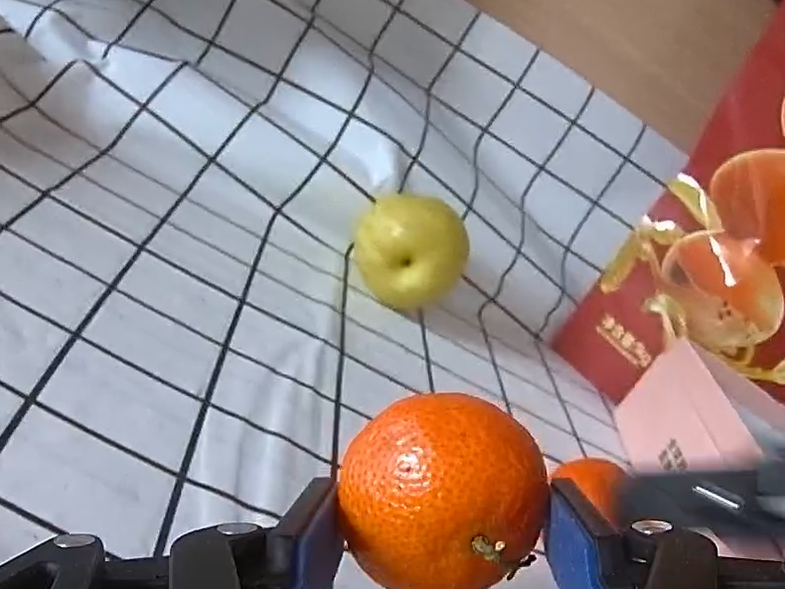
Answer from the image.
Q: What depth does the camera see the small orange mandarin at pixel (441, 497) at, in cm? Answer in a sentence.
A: From where the picture was taken, the small orange mandarin at pixel (441, 497) is about 12.4 centimetres away.
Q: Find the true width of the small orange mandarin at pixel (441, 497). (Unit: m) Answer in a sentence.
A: The small orange mandarin at pixel (441, 497) measures 0.040 metres across.
